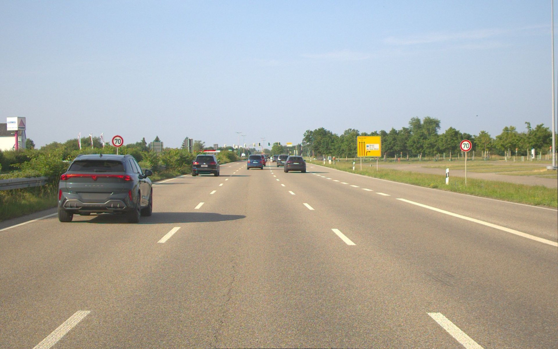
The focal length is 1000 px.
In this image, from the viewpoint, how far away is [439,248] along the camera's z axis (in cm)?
1707

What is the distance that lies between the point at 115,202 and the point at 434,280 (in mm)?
10172

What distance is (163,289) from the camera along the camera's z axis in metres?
11.7

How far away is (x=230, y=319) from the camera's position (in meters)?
9.50

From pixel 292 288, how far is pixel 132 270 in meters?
2.71

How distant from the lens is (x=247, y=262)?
575 inches

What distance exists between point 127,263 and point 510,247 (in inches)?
278

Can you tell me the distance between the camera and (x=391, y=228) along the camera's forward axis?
2184 centimetres

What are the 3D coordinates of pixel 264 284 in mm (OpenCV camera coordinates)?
(-158, 1376, 12161)

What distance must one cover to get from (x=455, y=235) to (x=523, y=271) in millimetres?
6381

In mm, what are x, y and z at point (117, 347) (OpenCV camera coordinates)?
(-1298, 1423, 8080)

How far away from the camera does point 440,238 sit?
19.3 m

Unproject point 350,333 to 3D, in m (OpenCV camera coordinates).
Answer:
(0.64, 1.40, 8.63)

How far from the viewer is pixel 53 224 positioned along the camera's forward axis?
22.2m

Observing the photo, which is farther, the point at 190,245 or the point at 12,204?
the point at 12,204

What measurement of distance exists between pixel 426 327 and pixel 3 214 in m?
15.8

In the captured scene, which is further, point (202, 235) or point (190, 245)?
point (202, 235)

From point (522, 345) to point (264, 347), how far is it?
2131 mm

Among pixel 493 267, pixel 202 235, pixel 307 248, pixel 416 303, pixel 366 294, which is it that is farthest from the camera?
pixel 202 235

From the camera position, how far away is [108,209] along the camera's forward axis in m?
21.3

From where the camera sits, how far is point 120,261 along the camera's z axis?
48.3ft

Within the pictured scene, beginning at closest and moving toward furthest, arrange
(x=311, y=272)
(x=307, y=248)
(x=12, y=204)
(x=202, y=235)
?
(x=311, y=272)
(x=307, y=248)
(x=202, y=235)
(x=12, y=204)

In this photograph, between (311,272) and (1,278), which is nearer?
(1,278)
